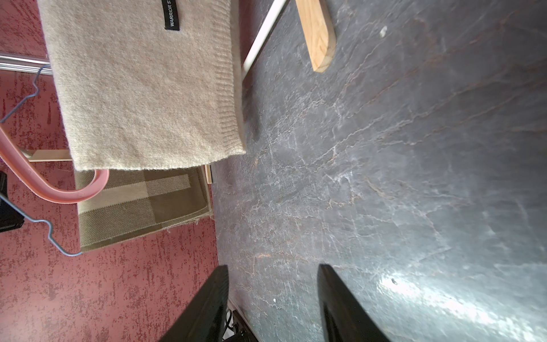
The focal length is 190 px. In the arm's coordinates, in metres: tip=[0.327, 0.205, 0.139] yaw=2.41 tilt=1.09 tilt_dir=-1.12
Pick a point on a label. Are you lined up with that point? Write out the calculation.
Label: pixel (172, 15)
Where the gripper would land, going straight down: (406, 226)
Error right in the image ≈ -0.234 m
Error up in the image ≈ 0.222 m
Image right, in the arm's axes = (cos(yaw), sin(yaw)) = (cos(2.41), sin(2.41)) = (-0.744, 0.668)
Image up, in the arm's axes = (-sin(yaw), cos(yaw)) = (-0.668, -0.744)
Move = error right × image right + error up × image up = -0.234 × (-0.744, 0.668) + 0.222 × (-0.668, -0.744) = (0.026, -0.321) m
New position = tip + move = (0.327, 0.205) + (0.026, -0.321) = (0.353, -0.116) m
Length of the move = √(0.026² + (-0.321)²) = 0.322 m
Lined up (within 0.02 m)? 0.322 ≥ 0.02, so no
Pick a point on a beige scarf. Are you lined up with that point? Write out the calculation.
Beige scarf: pixel (141, 88)
Where the gripper would land, going straight down: (406, 226)
Error right in the image ≈ -0.244 m
Error up in the image ≈ 0.129 m
Image right, in the arm's axes = (cos(yaw), sin(yaw)) = (cos(2.41), sin(2.41)) = (-0.744, 0.668)
Image up, in the arm's axes = (-sin(yaw), cos(yaw)) = (-0.668, -0.744)
Move = error right × image right + error up × image up = -0.244 × (-0.744, 0.668) + 0.129 × (-0.668, -0.744) = (0.095, -0.259) m
New position = tip + move = (0.327, 0.205) + (0.095, -0.259) = (0.422, -0.054) m
Length of the move = √(0.095² + (-0.259)²) = 0.276 m
Lined up (within 0.02 m)? 0.276 ≥ 0.02, so no
